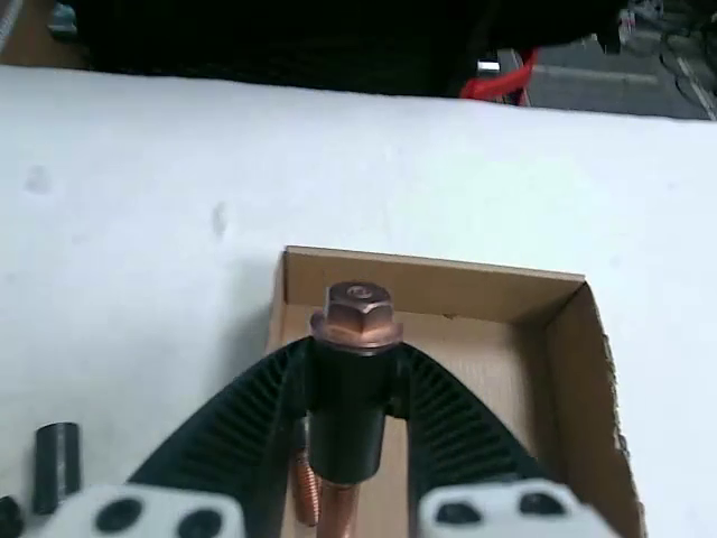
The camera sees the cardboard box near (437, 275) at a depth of 9.9in.
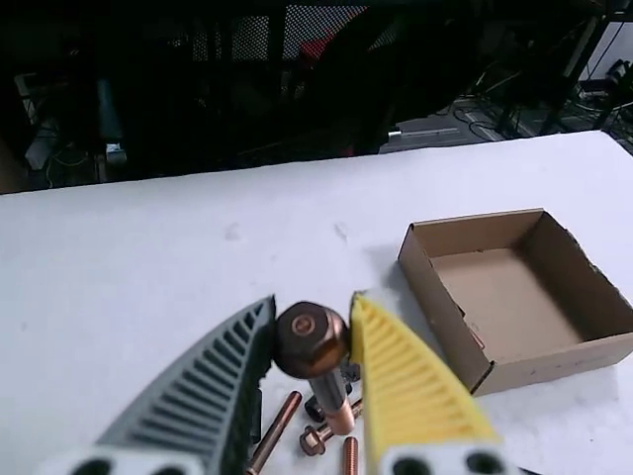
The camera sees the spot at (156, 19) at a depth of 20.9in.
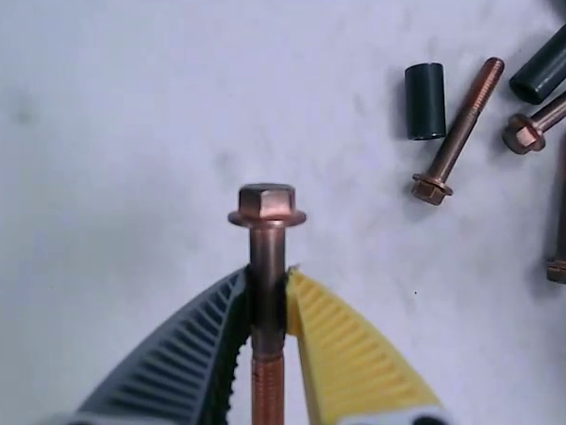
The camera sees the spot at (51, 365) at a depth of 9.8in.
